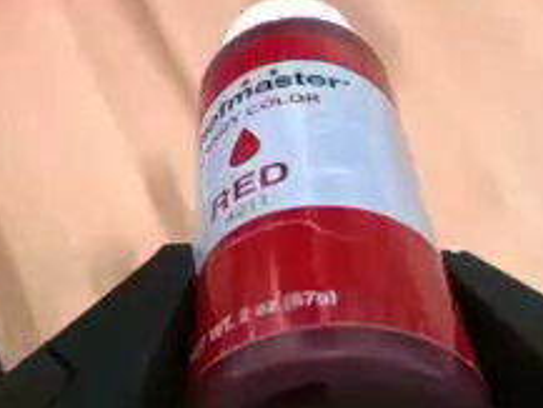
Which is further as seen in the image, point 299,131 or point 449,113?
point 449,113

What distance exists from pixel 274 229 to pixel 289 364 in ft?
0.059

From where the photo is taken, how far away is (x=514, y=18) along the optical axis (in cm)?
36.4

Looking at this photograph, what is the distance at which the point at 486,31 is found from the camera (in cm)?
36.6

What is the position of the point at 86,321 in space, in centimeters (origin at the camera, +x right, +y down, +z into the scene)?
(-1.9, 1.2, 8.2)

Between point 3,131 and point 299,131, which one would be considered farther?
point 3,131

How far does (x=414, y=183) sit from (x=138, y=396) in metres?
0.050

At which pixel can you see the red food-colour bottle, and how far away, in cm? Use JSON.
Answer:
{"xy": [316, 291], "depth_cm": 8.1}

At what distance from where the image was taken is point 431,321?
0.081 m

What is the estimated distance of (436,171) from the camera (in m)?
0.355

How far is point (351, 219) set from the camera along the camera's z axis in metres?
0.090

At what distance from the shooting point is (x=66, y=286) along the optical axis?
0.386 meters

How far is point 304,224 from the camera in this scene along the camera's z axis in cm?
8.9

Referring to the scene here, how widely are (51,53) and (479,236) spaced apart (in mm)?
240

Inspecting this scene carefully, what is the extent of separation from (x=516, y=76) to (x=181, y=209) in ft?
0.532

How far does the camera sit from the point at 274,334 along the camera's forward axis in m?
0.078

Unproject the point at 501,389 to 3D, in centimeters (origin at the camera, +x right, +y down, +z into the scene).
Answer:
(2.3, 1.8, 8.3)

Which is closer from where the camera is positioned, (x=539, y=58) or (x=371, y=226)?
(x=371, y=226)
